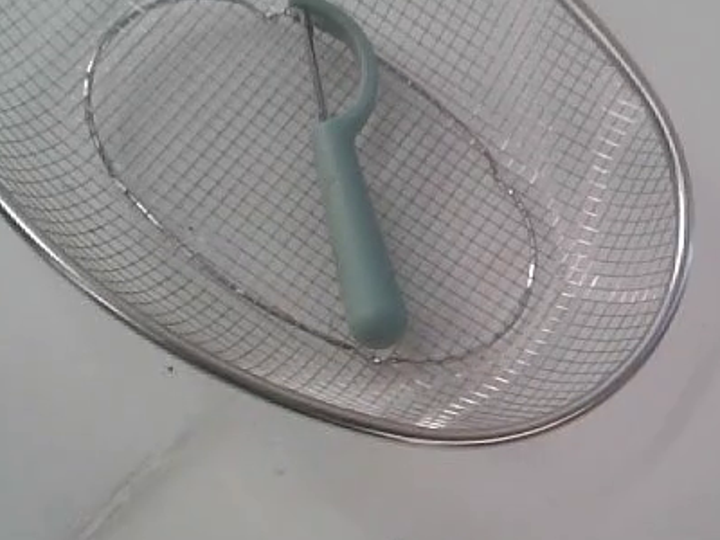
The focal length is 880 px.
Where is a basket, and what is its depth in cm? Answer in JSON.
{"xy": [657, 188], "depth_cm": 35.4}
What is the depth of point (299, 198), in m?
0.384
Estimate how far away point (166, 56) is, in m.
0.392
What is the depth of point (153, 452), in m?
0.352
